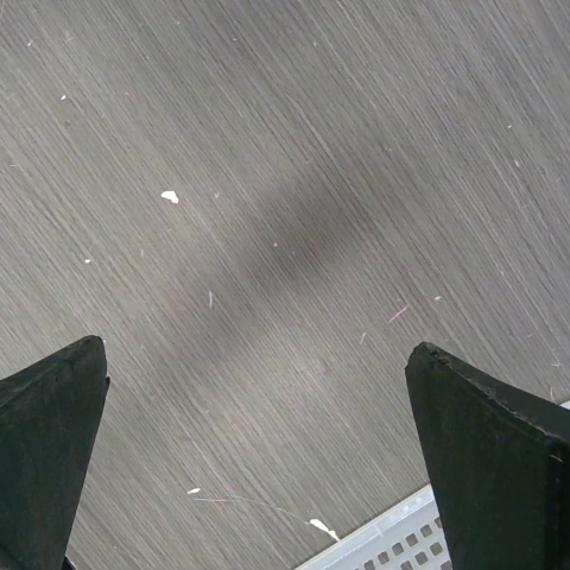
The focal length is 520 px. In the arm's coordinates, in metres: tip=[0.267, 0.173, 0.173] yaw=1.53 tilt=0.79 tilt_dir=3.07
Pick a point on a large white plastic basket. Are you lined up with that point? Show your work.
Large white plastic basket: pixel (396, 543)
Going straight down, the gripper lands at: (253, 298)
Gap right in the image ≈ 0.087 m
Gap up in the image ≈ -0.154 m
Image right, in the arm's axes = (cos(yaw), sin(yaw)) = (cos(1.53), sin(1.53)) = (0.041, 0.999)
Image up, in the arm's axes = (-sin(yaw), cos(yaw)) = (-0.999, 0.041)
Move = gap right × image right + gap up × image up = 0.087 × (0.041, 0.999) + (-0.154) × (-0.999, 0.041) = (0.157, 0.081) m
Goal = tip + move = (0.267, 0.173) + (0.157, 0.081) = (0.424, 0.254) m
Distance to move = √(0.157² + 0.081²) = 0.177 m
Lined up (within 0.02 m)? 0.177 ≥ 0.02, so no
